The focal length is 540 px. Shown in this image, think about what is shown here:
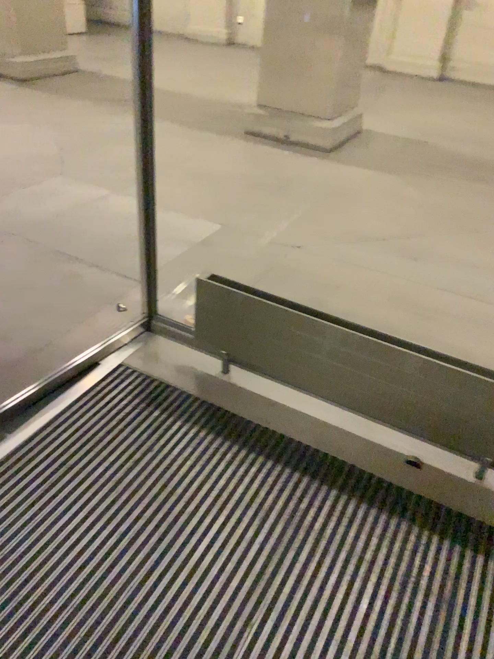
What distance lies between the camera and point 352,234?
3.37m

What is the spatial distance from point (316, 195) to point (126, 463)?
2644mm

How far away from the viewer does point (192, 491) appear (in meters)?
1.69

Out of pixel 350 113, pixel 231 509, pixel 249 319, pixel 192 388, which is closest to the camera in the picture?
pixel 231 509

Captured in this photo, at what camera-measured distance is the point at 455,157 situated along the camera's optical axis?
488 centimetres

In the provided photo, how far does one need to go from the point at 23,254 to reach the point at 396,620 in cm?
240

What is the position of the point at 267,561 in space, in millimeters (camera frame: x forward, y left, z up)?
(1515, -60, -664)

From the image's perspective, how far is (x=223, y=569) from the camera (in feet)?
4.87

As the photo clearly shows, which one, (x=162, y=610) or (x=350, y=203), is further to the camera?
(x=350, y=203)

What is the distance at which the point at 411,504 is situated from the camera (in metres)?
1.71

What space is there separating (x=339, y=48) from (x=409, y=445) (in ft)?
11.7

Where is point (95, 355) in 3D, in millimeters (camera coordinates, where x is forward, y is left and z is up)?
(2184, 604, -132)

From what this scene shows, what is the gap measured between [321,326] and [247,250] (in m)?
1.36

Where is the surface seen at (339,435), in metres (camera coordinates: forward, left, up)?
(1.93, -0.33, -0.40)

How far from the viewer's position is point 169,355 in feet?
7.32

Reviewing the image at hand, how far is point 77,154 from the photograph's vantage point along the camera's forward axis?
4203mm

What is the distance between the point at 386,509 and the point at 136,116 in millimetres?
1557

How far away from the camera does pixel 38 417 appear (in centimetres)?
189

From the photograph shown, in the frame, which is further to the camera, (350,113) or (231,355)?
(350,113)

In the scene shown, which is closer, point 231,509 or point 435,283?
point 231,509

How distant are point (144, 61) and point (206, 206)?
1.76m

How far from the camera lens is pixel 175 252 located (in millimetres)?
2992

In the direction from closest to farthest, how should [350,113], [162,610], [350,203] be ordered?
[162,610], [350,203], [350,113]
